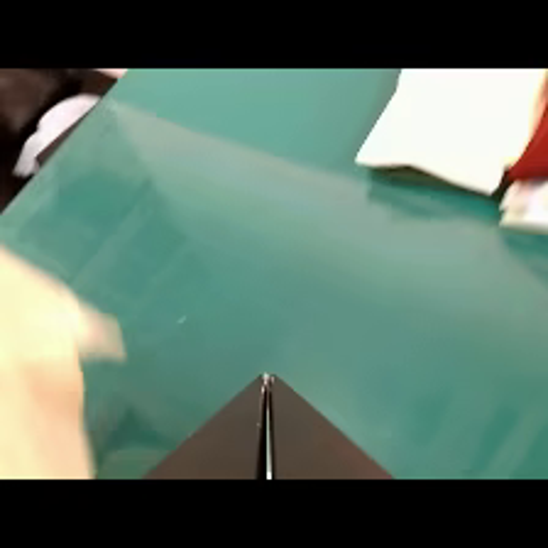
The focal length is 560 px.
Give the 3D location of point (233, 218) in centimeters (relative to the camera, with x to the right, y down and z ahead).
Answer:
(-0.6, -11.0, 72.2)

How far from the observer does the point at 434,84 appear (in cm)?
68.8

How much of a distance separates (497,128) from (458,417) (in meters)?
0.328

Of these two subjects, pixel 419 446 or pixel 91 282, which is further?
pixel 91 282

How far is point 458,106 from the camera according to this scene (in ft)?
2.168

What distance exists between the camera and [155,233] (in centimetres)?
74.5

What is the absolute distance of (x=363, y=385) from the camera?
1.872 ft

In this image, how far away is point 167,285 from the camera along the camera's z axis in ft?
2.290

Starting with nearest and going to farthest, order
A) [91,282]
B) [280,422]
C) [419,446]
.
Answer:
[280,422], [419,446], [91,282]

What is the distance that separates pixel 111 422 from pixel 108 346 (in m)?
0.096

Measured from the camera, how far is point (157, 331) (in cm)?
66.8

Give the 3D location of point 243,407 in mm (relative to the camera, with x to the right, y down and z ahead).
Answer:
(1, 26, 141)

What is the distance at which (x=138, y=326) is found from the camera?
2.226 feet

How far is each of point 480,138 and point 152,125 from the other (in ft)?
1.536

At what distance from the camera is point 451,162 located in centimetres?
63.1

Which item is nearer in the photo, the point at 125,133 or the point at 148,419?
the point at 148,419

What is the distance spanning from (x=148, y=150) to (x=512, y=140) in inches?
19.13

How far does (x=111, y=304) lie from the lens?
70.6cm

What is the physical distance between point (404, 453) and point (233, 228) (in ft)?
1.124

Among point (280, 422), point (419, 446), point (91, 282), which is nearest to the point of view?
point (280, 422)

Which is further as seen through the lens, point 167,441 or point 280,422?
point 167,441

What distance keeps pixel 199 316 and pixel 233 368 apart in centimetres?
8.2

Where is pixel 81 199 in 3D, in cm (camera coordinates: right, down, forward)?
(-22.7, -15.3, 81.6)
